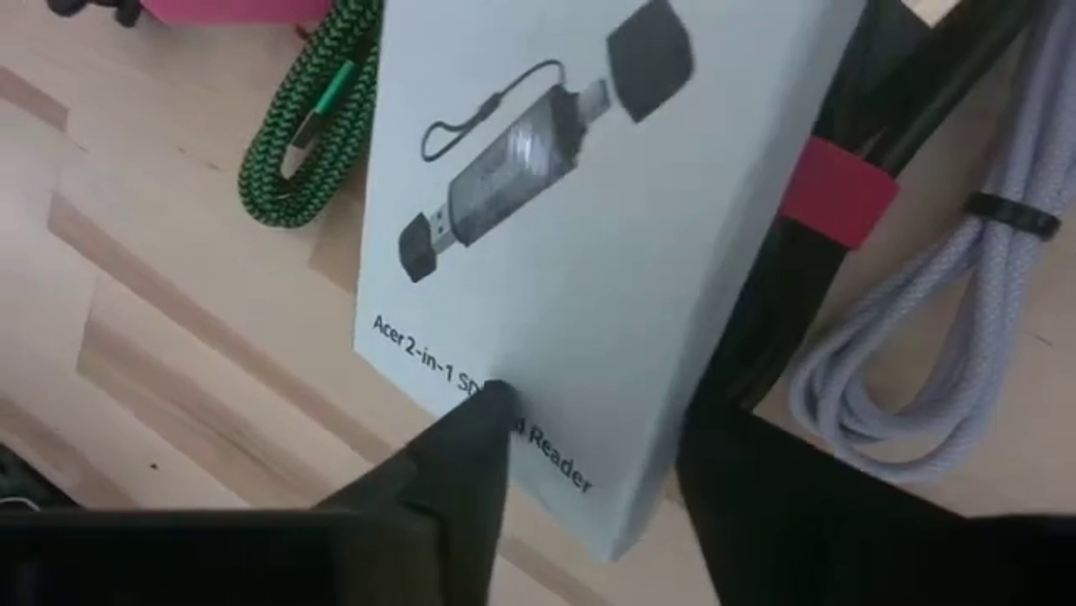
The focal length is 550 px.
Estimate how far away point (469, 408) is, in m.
0.090
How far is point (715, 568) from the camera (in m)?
0.085
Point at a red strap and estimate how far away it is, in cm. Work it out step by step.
Position in the image: (843, 192)
Opposite edges: (821, 230), (857, 158)
Apparent size = sqrt((857 - 821)^2 + (230 - 158)^2) = 80 px
Actual size: about 1.3 cm
Distance from the camera = focal length * actual size / apparent size = 550 * 1.3 / 80 = 8.9 cm
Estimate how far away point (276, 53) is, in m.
0.149
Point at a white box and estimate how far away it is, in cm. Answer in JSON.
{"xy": [559, 263], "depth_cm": 8.8}
